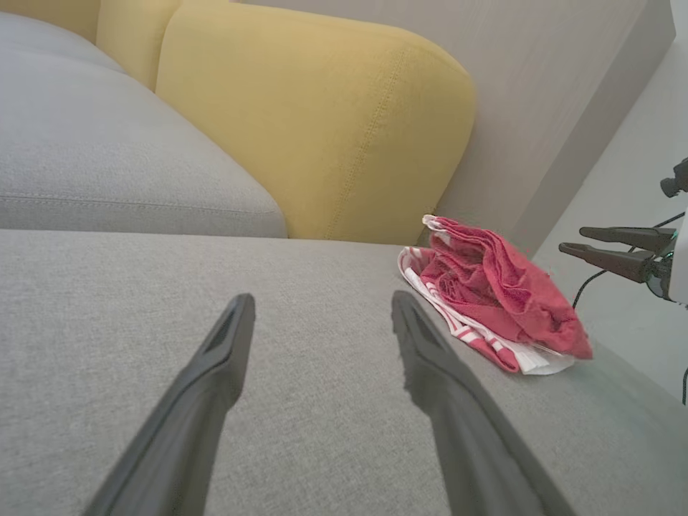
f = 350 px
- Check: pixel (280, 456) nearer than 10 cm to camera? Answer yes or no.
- No.
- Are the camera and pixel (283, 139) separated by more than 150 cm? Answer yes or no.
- No.
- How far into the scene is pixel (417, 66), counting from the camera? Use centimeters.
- 57.2 cm.
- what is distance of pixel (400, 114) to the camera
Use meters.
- 0.581 m.
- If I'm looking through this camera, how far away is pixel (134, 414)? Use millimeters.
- 148 mm.
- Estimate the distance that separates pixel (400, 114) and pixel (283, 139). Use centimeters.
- 24.2 cm.
